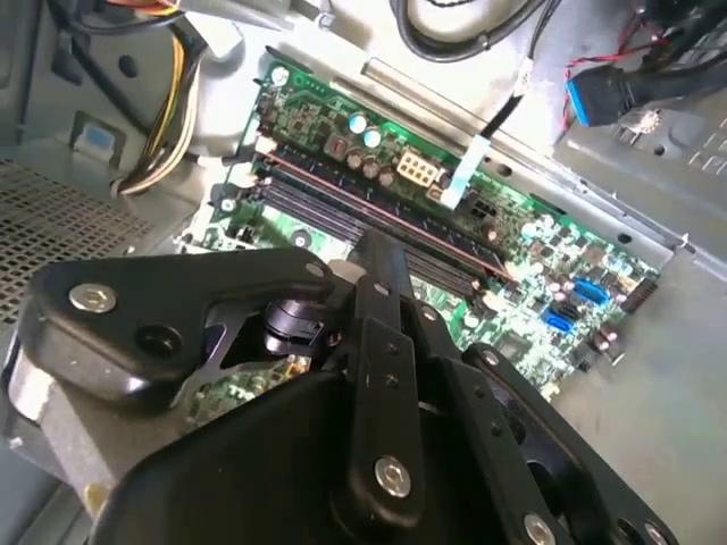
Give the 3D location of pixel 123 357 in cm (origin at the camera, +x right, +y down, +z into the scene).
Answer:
(-3.4, 1.2, 6.3)

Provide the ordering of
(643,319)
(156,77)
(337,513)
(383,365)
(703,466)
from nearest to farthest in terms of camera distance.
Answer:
(337,513), (383,365), (703,466), (156,77), (643,319)

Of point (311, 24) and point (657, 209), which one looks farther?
point (311, 24)

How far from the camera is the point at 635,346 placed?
258 millimetres

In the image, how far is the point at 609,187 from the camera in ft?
0.598

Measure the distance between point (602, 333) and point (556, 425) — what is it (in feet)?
0.660

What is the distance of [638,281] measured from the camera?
25.9cm

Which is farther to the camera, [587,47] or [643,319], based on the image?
[643,319]

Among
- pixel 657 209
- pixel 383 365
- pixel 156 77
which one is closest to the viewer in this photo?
pixel 383 365

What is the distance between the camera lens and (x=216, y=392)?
30.4cm

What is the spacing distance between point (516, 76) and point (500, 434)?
199 millimetres

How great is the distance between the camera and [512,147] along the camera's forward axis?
0.792 feet

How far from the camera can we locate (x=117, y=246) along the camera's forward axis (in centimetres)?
19.2

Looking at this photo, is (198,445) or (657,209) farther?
(657,209)

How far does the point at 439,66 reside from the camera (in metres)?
0.225

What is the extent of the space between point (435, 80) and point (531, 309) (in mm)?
143

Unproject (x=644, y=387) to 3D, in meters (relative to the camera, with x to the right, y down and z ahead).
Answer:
(0.153, 0.063, 0.242)

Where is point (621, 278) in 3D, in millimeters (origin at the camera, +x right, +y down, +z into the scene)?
(150, 4, 259)

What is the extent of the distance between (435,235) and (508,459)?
0.497 ft

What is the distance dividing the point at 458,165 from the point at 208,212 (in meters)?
0.135

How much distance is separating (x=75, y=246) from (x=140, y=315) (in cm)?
13.6

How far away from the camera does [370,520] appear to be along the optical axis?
0.057 meters

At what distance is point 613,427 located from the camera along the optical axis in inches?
9.82
